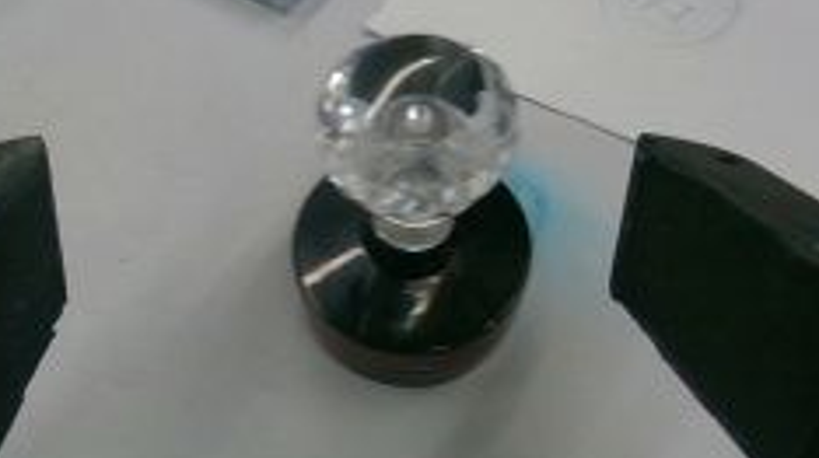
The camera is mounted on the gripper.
Depth check: which is nearer the camera, the white paper sheet or the faceted crystal knob located at (x=418, y=99)?
It looks like the faceted crystal knob is nearer.
To pick up the faceted crystal knob located at (x=418, y=99), how wide is it across?
My estimate is 3.2 cm.
